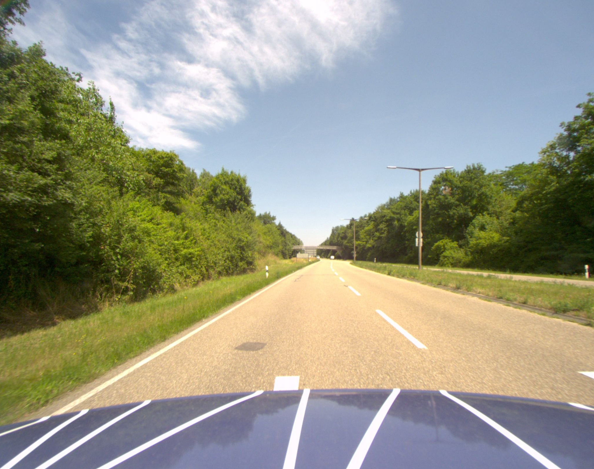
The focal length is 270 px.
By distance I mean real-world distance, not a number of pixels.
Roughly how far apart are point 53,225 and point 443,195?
50.8m

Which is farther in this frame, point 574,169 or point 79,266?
point 574,169

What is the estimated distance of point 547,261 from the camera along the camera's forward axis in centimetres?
2369

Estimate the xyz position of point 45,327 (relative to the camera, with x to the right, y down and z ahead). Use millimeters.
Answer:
(-6613, 2468, 7099)

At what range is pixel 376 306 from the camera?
8.45 m

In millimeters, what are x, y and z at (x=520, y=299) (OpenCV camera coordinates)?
(7345, 2137, 8284)

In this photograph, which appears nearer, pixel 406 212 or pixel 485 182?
pixel 485 182

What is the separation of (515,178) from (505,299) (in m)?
67.0

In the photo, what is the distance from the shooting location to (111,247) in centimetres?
1026

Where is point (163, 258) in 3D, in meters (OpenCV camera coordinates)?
(-6.61, 1.27, 13.47)

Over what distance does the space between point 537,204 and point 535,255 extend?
7329mm

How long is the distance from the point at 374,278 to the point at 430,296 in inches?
346

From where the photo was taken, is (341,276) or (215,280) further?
(341,276)

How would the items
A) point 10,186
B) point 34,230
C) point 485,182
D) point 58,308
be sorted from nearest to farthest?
point 10,186 → point 34,230 → point 58,308 → point 485,182

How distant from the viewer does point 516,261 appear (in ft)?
87.8

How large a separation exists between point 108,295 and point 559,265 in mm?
31969

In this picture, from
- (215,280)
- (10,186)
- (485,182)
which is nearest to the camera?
(10,186)

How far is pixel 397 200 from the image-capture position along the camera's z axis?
72.8m

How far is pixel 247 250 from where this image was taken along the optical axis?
2374 centimetres

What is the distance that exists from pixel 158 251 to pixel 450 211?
3987 centimetres

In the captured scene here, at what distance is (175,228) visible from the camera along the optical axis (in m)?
16.0

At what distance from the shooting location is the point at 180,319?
6.99 meters

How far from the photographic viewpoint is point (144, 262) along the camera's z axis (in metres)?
11.2
